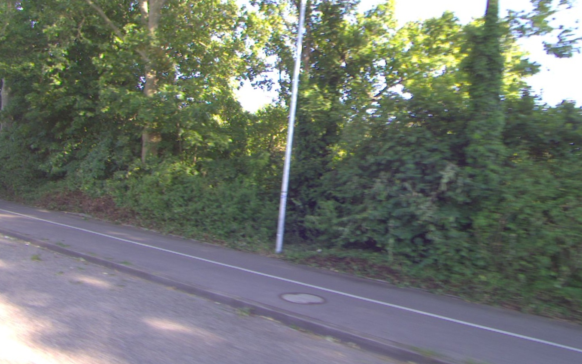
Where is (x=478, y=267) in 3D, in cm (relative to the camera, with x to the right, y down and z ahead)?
(384, 167, 822)

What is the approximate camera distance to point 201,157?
601 inches

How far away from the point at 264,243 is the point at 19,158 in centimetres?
1502

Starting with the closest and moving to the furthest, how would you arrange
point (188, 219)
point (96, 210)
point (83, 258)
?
point (83, 258) → point (188, 219) → point (96, 210)

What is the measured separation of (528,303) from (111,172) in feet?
55.2

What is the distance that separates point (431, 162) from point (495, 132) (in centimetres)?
134

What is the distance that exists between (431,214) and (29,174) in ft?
58.0

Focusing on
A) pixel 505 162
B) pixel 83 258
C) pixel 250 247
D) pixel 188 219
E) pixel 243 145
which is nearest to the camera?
pixel 505 162

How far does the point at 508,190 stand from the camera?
311 inches

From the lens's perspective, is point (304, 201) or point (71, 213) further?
point (71, 213)

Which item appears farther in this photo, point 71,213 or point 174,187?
point 71,213

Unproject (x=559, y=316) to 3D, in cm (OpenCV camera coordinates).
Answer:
(455, 217, 659)

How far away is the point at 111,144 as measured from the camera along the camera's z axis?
1770 centimetres

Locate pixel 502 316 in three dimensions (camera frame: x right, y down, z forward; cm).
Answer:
(349, 214, 654)

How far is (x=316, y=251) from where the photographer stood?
35.7ft

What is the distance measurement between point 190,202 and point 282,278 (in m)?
6.60

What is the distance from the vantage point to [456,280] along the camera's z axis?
26.0ft

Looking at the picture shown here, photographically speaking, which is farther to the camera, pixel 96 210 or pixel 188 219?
pixel 96 210

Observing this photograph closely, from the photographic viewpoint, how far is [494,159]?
815 centimetres

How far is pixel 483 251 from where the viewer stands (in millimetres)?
7640

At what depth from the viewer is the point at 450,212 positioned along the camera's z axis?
8322 millimetres

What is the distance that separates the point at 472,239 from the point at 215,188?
29.2ft

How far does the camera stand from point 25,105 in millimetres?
19112
